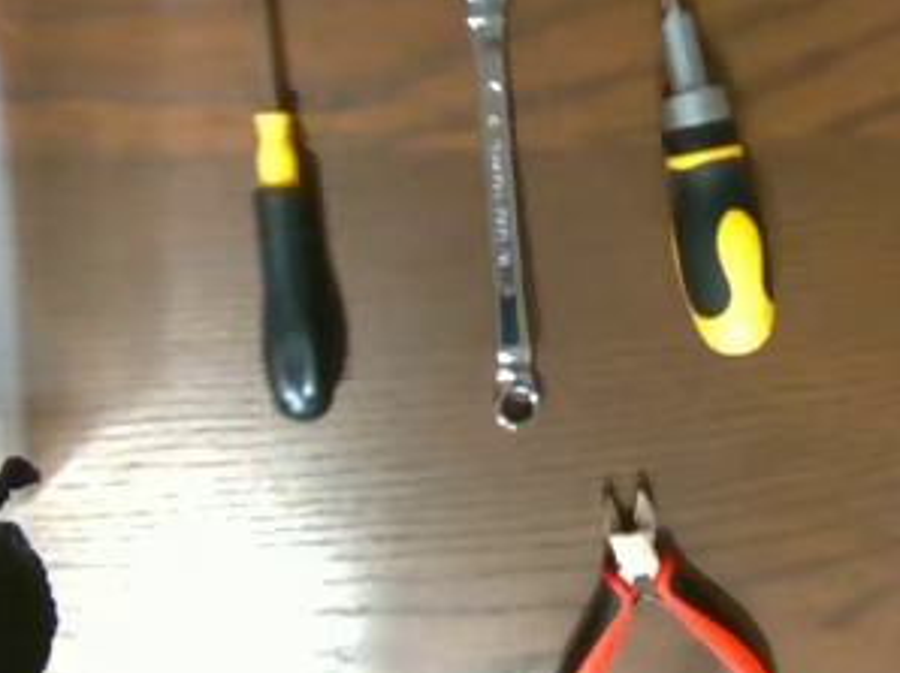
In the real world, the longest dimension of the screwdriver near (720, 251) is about 11 cm.
